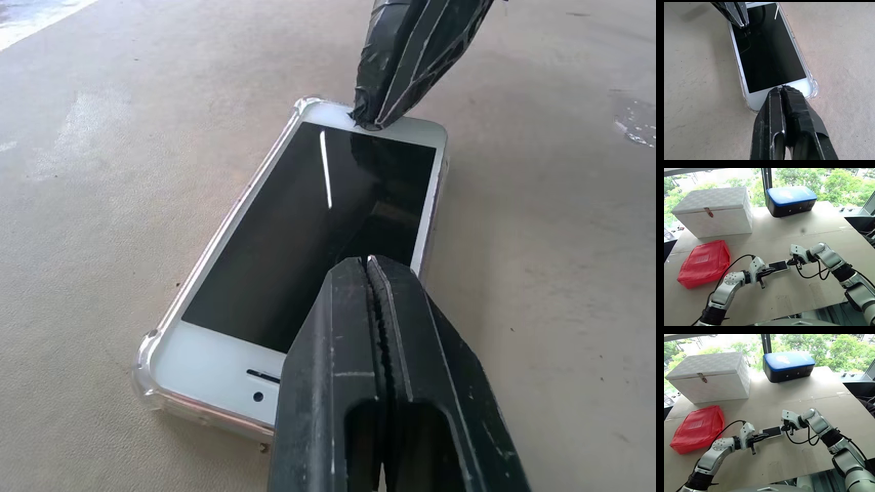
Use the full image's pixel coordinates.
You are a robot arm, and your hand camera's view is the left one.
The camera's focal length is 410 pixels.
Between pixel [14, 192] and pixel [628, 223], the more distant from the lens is pixel [628, 223].
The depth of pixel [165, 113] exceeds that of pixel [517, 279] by 3.1 cm.
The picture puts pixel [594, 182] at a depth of 16.1 cm.
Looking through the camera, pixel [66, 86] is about 16.3 cm away.
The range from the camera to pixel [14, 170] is 13.4 cm.
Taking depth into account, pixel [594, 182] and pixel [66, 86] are 21.8 cm apart.
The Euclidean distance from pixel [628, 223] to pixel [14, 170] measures 21.9 cm.
